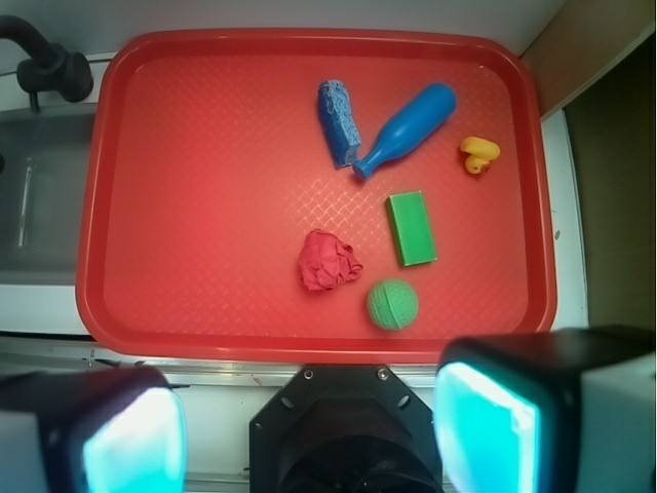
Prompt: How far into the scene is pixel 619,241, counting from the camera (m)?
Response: 0.274 m.

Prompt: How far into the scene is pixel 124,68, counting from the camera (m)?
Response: 0.310 m.

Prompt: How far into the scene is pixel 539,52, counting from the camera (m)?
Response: 0.300 m.

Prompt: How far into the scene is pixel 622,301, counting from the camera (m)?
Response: 0.272 m.

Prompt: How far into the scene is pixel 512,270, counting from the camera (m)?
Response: 0.304 m.

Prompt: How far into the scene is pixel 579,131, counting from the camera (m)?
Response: 0.313 m.

